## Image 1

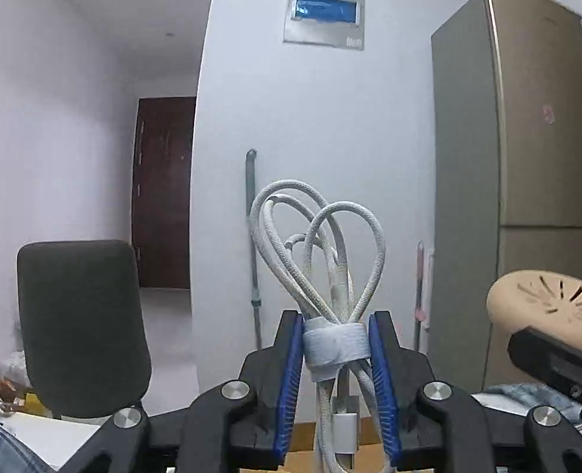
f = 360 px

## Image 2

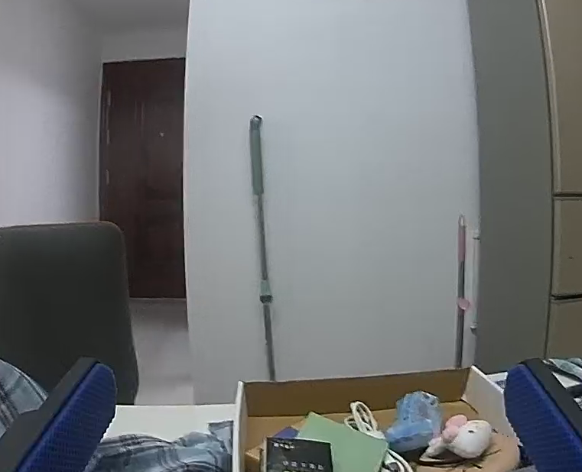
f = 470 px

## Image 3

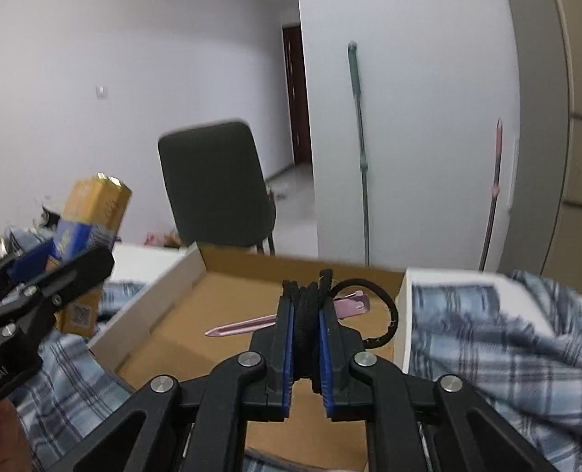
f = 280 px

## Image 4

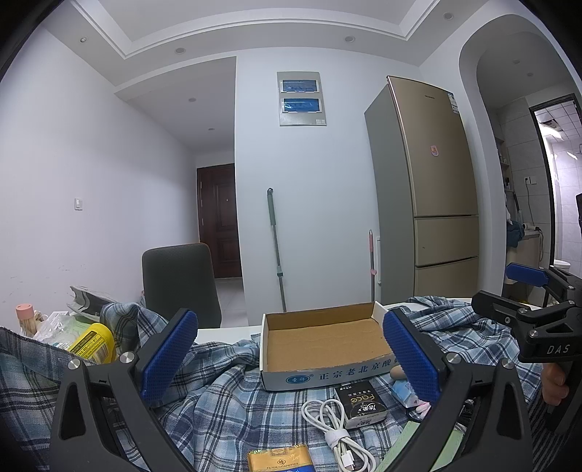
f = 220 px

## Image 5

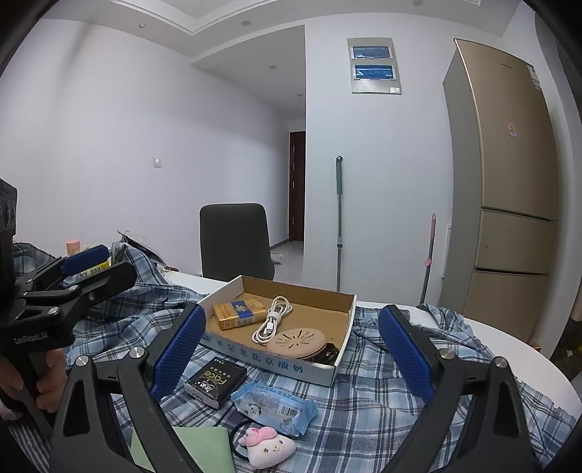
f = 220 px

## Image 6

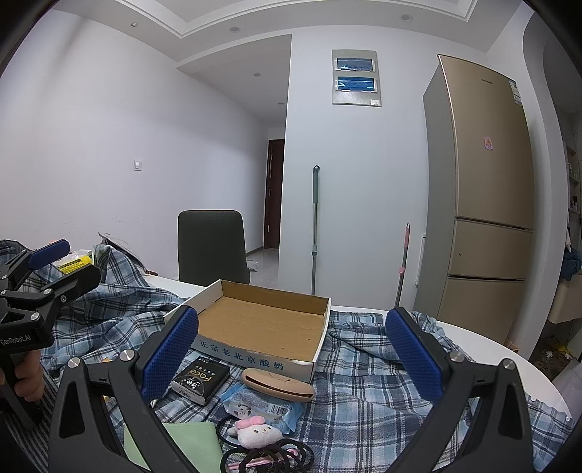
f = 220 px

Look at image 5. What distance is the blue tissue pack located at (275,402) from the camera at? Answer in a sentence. The blue tissue pack located at (275,402) sits 0.17 m from the camera.
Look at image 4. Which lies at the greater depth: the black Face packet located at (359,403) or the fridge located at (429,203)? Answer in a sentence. Between the black Face packet located at (359,403) and the fridge located at (429,203), the object deeper in the scene is the fridge.
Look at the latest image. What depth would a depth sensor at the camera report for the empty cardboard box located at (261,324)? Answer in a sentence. Seen from the camera, the empty cardboard box located at (261,324) lies at a depth of 0.39 m.
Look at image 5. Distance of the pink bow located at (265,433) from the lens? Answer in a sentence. The z-distance from the camera to the pink bow located at (265,433) is 0.14 m.
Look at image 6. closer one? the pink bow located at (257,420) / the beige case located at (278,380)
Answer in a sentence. The nearer to the camera, of the pink bow located at (257,420) and the beige case located at (278,380), is the pink bow.
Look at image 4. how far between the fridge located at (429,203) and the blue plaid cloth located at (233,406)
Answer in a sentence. The fridge located at (429,203) and the blue plaid cloth located at (233,406) sit about 1.16 m from each other.
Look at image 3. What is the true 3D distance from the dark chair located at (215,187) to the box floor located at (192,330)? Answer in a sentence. Going straight from the dark chair located at (215,187) to the box floor located at (192,330) covers 0.79 m.
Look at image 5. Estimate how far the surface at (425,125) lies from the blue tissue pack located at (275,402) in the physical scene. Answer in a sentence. Measured point to point, the blue tissue pack located at (275,402) and the surface at (425,125) are 1.49 m apart.
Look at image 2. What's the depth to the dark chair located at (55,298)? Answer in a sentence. The dark chair located at (55,298) has a depth from the camera of 0.94 m.
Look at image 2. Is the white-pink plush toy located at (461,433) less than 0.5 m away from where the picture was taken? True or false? true
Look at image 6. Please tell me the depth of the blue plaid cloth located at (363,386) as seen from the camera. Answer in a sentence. The camera sees the blue plaid cloth located at (363,386) at a depth of 0.24 m.
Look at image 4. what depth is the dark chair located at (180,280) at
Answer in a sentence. The camera sees the dark chair located at (180,280) at a depth of 0.94 m.
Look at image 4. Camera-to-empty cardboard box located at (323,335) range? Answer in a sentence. The scene depth at the empty cardboard box located at (323,335) is 0.40 m.
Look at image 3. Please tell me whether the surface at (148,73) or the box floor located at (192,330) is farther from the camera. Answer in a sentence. Given the surface at (148,73) and the box floor located at (192,330), the farther one from the lens is the surface at (148,73).
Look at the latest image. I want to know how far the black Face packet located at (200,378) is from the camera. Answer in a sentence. The black Face packet located at (200,378) is at a depth of 0.21 m.
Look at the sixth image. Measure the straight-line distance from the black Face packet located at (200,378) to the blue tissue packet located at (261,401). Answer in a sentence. Measured in 3D, the distance from the black Face packet located at (200,378) to the blue tissue packet located at (261,401) is 0.08 m.
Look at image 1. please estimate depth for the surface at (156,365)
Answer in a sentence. Measured from the camera, the surface at (156,365) is 2.21 m away.
